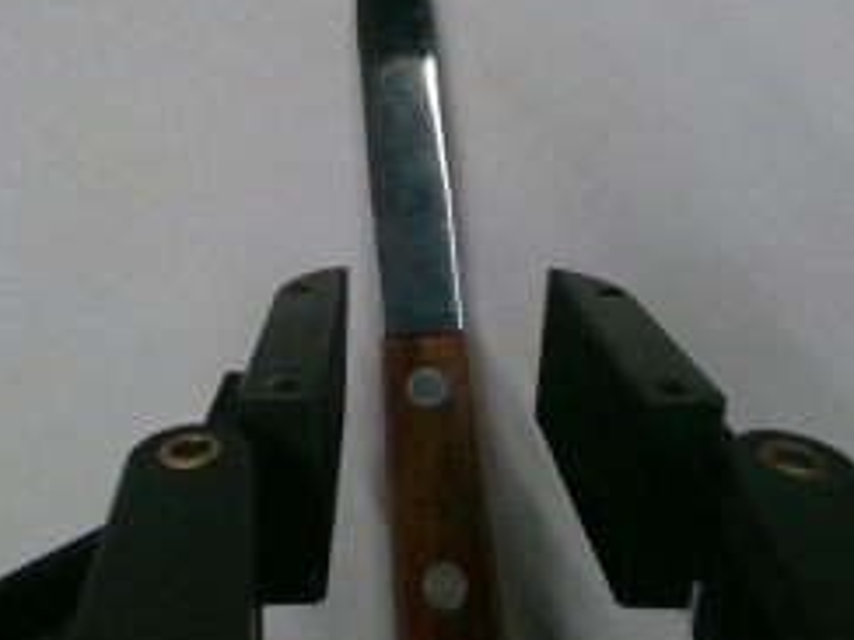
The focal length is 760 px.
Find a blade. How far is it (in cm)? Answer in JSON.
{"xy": [418, 306], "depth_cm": 12.2}
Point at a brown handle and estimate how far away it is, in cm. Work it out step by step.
Location: (446, 582)
Edges: (394, 519), (485, 510)
Apparent size = √((485 - 394)² + (519 - 510)²) = 91 px
Physical size ≈ 1.3 cm
Distance = focal length × physical size / apparent size = 760 × 1.3 / 91 = 10.9 cm
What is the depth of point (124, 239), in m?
0.137
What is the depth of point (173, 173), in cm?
14.2
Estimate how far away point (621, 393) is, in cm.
7.3
